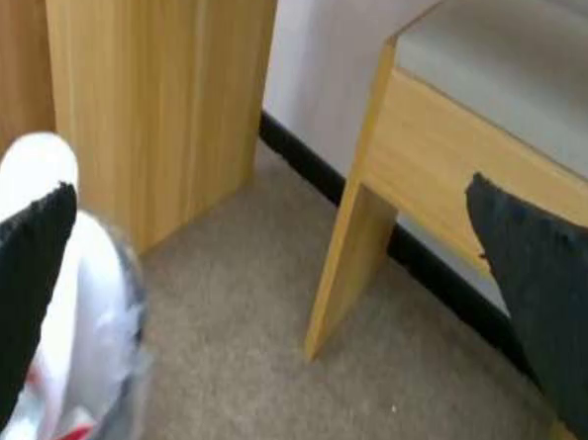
the point at (317,303) z-depth - 26.1 in
the point at (318,301) z-depth - 26.0 in
the point at (121,34) z-depth - 21.9 in
the point at (127,103) z-depth - 23.8 in
the point at (573,339) z-depth - 3.7 in
the point at (183,322) z-depth - 27.3 in
the point at (86,77) z-depth - 21.4 in
